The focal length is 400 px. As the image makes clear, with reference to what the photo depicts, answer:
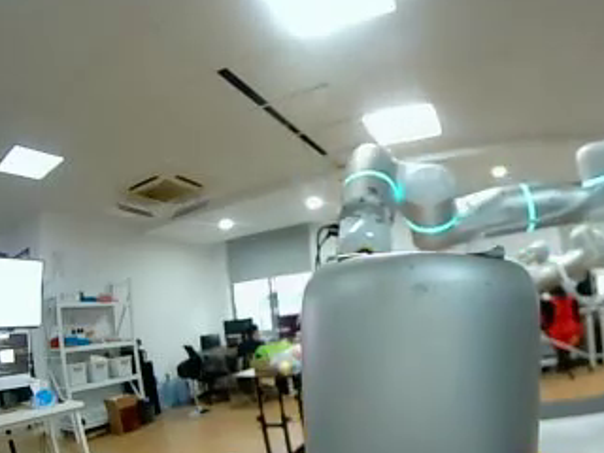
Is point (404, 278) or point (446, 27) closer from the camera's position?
point (404, 278)

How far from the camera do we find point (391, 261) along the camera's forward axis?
0.07m

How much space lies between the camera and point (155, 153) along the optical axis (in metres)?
3.48

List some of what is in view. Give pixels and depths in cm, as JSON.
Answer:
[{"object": "probe", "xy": [421, 370], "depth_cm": 6.3}]

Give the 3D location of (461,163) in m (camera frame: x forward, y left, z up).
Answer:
(4.077, -1.686, 0.725)

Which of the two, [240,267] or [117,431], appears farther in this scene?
[240,267]

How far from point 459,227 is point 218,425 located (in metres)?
3.95

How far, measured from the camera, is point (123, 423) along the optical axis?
12.239 feet

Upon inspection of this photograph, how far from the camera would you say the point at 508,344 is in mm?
64

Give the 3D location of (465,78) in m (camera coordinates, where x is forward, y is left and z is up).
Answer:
(2.660, -1.119, 1.142)

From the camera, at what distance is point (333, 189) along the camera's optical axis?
16.016 ft

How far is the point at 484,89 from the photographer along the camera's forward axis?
2.78m

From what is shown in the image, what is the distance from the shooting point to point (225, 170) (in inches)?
163.24

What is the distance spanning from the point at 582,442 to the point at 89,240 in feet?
17.31

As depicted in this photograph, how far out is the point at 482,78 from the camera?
264.6 cm

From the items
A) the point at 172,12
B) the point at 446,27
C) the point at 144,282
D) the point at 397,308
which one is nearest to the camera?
the point at 397,308

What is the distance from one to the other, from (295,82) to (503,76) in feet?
4.96

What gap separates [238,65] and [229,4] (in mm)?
569
